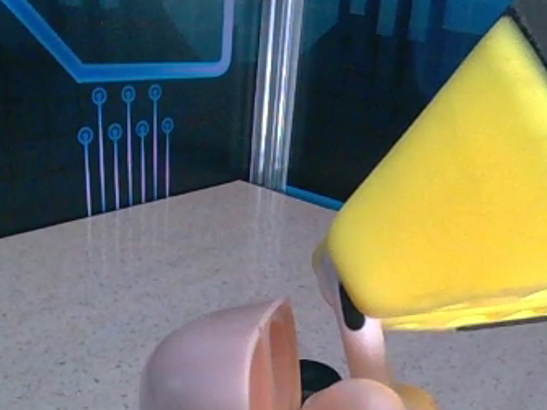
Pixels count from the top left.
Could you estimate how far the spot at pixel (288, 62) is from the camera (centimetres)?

86.5 cm, roughly.

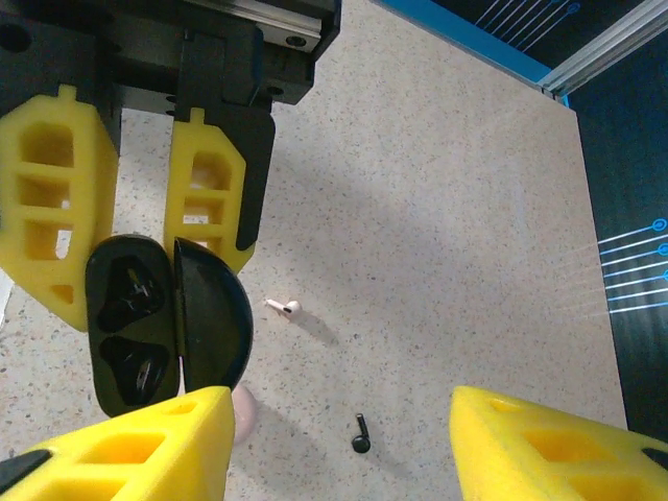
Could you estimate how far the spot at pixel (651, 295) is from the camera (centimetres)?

55.6 cm, roughly.

